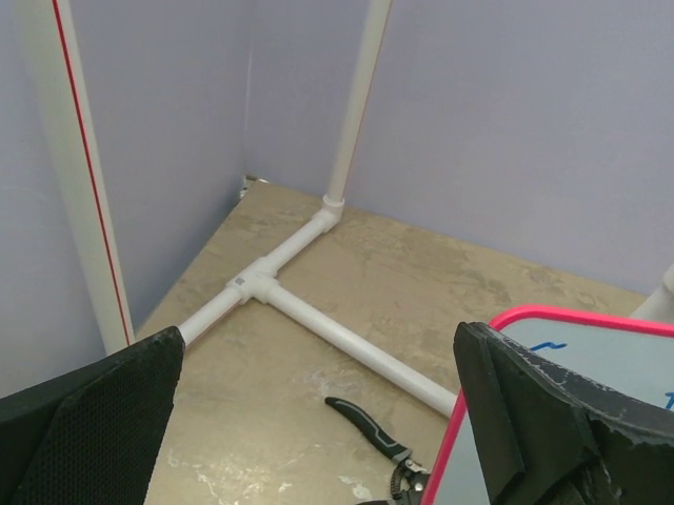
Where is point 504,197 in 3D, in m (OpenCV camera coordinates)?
(0.262, -0.086, 0.697)

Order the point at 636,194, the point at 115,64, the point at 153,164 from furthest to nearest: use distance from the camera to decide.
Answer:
1. the point at 636,194
2. the point at 153,164
3. the point at 115,64

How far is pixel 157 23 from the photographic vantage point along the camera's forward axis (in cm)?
43.7

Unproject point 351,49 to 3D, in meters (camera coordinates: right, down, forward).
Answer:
(0.020, -0.282, 0.629)

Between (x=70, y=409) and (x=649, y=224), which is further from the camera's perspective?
(x=649, y=224)

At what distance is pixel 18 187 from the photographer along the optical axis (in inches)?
12.87

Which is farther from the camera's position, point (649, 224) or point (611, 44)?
point (649, 224)

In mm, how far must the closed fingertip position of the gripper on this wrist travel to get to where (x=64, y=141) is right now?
242

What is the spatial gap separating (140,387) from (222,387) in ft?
1.296

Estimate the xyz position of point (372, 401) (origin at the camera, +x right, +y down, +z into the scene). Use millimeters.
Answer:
(40, 167, 504)

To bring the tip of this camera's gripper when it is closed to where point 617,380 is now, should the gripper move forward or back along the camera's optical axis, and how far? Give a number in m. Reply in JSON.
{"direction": "forward", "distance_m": 0.090}

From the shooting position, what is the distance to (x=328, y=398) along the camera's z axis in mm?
494

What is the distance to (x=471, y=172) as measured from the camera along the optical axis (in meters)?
0.689

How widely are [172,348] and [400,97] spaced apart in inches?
23.26

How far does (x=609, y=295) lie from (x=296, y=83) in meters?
0.596

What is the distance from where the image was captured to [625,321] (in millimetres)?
226

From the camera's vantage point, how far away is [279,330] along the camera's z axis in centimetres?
55.6

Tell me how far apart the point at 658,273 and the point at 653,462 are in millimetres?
796

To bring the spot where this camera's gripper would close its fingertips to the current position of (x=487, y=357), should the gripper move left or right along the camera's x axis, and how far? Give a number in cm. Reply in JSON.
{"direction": "right", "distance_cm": 4.5}

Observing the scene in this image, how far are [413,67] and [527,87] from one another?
0.511 ft

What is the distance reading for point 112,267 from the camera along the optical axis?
0.361 meters

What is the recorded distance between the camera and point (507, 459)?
0.114 meters

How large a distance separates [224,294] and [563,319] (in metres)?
0.412

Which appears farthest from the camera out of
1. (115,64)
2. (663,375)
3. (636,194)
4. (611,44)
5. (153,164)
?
(636,194)

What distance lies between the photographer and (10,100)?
30.1cm

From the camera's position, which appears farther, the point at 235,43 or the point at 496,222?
the point at 496,222

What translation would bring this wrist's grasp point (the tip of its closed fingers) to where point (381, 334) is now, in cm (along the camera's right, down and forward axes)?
(6.1, 7.9, 43.1)
